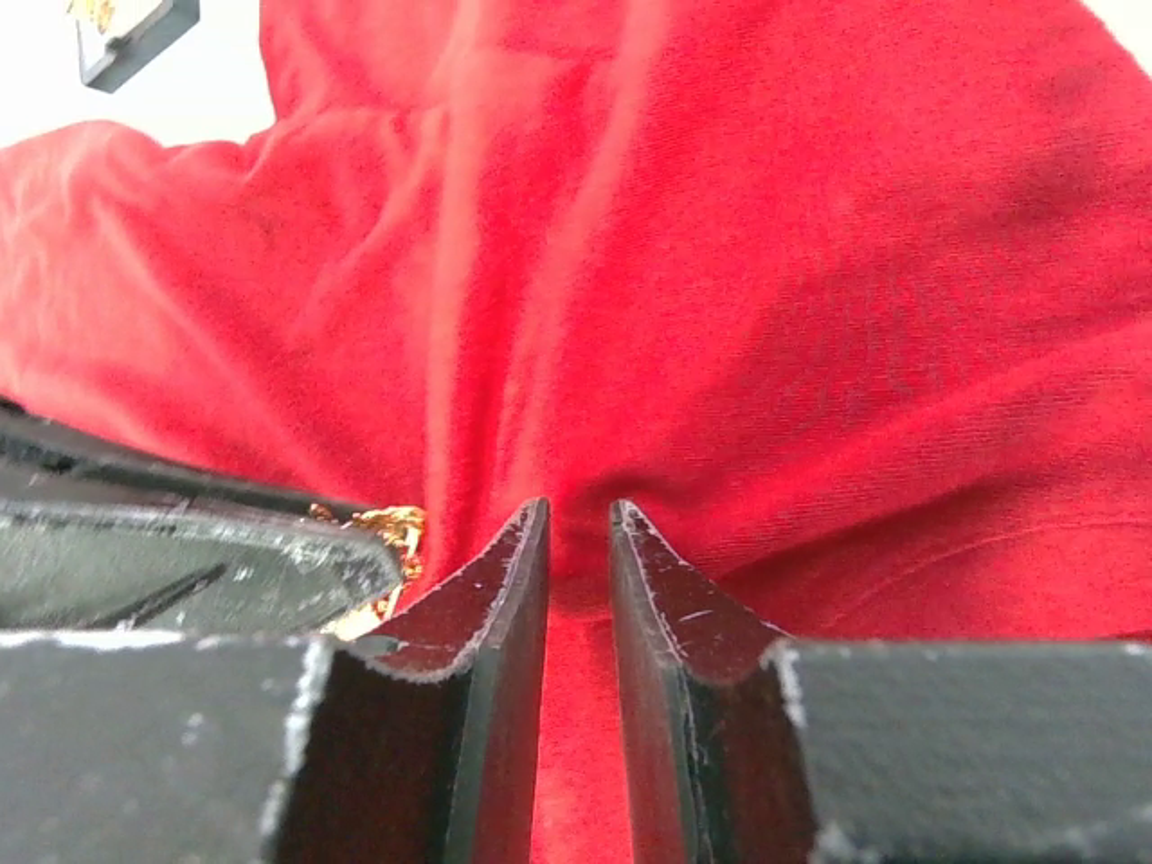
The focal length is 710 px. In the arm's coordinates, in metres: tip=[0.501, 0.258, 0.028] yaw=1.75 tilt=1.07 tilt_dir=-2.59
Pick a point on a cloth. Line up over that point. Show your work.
Cloth: at (785, 274)
Where the gripper would land: (582, 516)
Error right in the image ~ 0.046 m
Error up in the image ~ 0.045 m
Image right, in the arm's axes = (cos(yaw), sin(yaw)) = (cos(1.75), sin(1.75)) = (-0.178, 0.984)
Image up, in the arm's axes = (-sin(yaw), cos(yaw)) = (-0.984, -0.178)
Move = error right * image right + error up * image up = 0.046 * (-0.178, 0.984) + 0.045 * (-0.984, -0.178) = (-0.052, 0.037) m
New position = tip + move = (0.501, 0.258) + (-0.052, 0.037) = (0.449, 0.295) m
Length of the move = sqrt((-0.052)**2 + 0.037**2) = 0.064 m
Lined up to begin with (within 0.02 m)? 0.064 >= 0.02, so no
